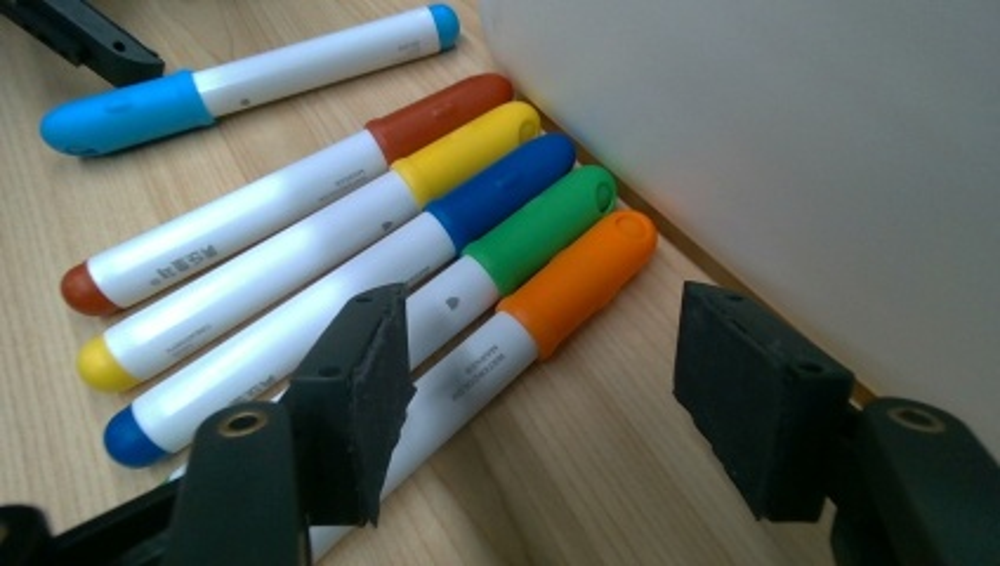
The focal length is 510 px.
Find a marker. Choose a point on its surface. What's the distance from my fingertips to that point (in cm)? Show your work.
Where the fingertips would meet: at (539, 313), depth ≈ 11.2 cm
Marker: at (133, 114), depth ≈ 15.7 cm
Ahead = object depth - fingertip depth = 15.7 - 11.2 = 4.5 cm
Right of the fingertips ≈ -12.2 cm
Down from the fingertips ≈ -5.9 cm
Distance = sqrt(ahead^2 + right^2 + down^2) = sqrt(4.5^2 + (-12.2)^2 + (-5.9)^2) = 14.3 cm
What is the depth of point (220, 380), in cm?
11.6
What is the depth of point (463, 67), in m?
0.184
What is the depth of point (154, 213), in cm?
15.6
